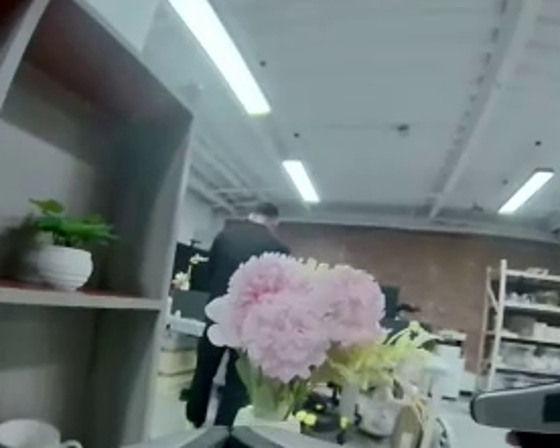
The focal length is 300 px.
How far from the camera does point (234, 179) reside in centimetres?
465.0

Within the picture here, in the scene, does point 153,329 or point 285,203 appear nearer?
point 153,329

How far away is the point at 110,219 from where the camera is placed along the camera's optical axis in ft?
1.39

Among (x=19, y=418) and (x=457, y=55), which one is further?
(x=457, y=55)

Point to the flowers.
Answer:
(295, 319)

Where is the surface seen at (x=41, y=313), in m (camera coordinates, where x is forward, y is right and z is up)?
(0.304, -0.302, -0.106)

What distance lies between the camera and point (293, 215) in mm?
5430

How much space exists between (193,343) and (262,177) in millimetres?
2797

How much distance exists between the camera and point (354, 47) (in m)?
2.21

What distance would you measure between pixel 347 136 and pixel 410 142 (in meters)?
0.68

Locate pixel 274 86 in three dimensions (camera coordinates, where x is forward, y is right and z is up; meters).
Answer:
(2.750, -0.019, 1.250)

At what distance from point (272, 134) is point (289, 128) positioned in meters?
0.23

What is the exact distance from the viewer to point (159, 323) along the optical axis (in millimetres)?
357

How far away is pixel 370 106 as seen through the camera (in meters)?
2.86

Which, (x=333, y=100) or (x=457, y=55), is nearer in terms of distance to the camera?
(x=457, y=55)

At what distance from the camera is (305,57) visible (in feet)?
7.79

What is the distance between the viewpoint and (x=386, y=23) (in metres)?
1.94

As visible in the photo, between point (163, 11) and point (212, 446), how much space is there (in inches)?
101.23
